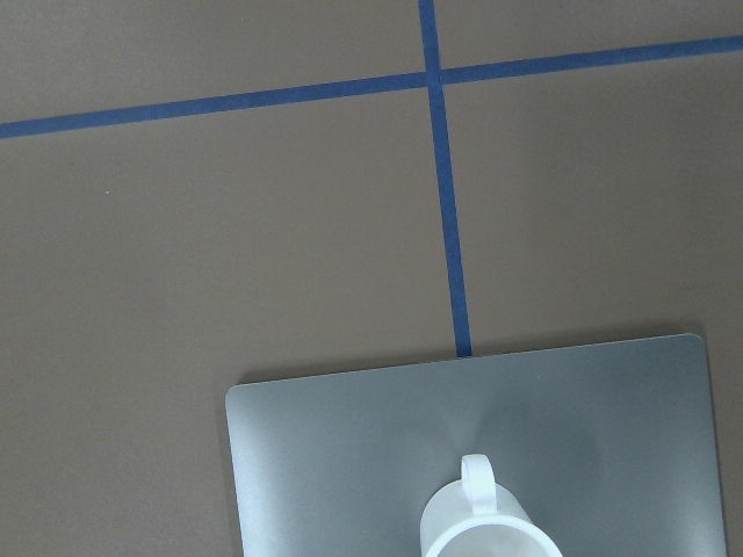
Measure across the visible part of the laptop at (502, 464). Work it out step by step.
Real span ≈ 30.1 cm
Edge pixels: (235, 490), (715, 444)
Span in the image = √((715 - 235)² + (490 - 444)²) = 482 px
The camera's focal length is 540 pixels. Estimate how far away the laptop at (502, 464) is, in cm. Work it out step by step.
Depth = focal length · real span / span in the image = 540 · 30.1 / 482 = 33.7 cm
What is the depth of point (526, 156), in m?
0.342
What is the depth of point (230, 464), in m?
0.349
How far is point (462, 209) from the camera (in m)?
0.344
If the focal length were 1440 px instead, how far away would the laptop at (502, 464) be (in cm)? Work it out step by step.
Depth = focal length · real span / span in the image = 1440 · 30.1 / 482 = 89.9 cm
